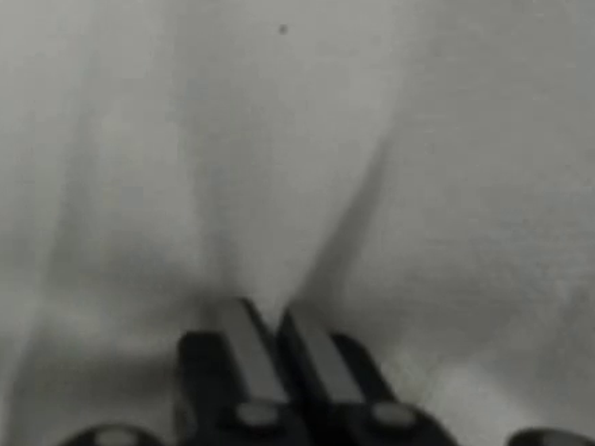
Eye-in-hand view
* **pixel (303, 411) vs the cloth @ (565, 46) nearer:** Pixel (303, 411).
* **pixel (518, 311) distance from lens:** 17cm.
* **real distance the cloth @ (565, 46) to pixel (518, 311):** 4cm.
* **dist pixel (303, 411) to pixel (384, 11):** 6cm.
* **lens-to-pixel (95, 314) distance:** 16cm.
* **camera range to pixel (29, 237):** 16cm.
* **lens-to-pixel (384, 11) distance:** 16cm.
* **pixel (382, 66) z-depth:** 16cm.
